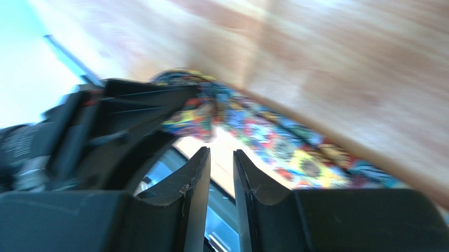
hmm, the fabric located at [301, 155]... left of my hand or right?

right

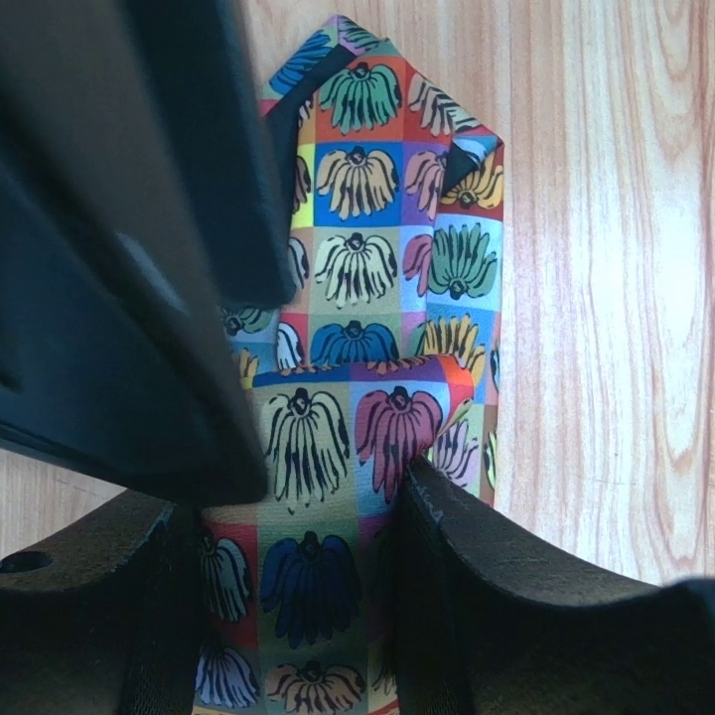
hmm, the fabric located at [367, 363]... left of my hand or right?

right

